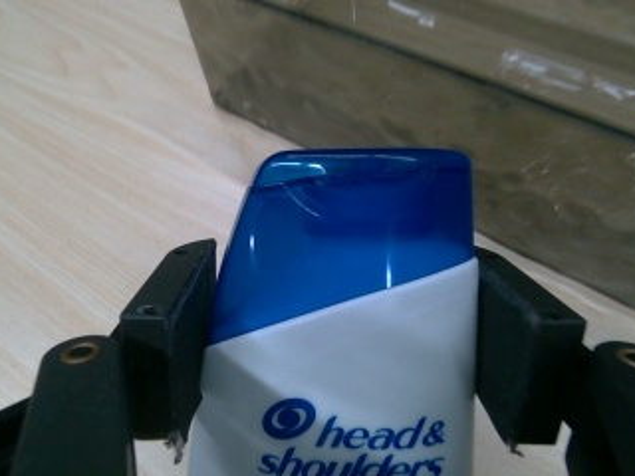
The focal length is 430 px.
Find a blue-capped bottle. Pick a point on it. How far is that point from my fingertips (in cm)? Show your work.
Where the fingertips would meet: pixel (321, 263), depth ≈ 11.2 cm
Blue-capped bottle: pixel (338, 365), depth ≈ 7.8 cm
Forward = object depth - fingertip depth = 7.8 - 11.2 = -3.4 cm
Right of the fingertips ≈ 0.0 cm
Down from the fingertips ≈ 1.7 cm
Total distance = sqrt(forward^2 + right^2 + down^2) = sqrt((-3.4)^2 + 0.0^2 + 1.7^2) = 3.8 cm
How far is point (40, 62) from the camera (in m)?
0.261
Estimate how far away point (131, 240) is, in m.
0.201
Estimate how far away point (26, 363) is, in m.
0.179
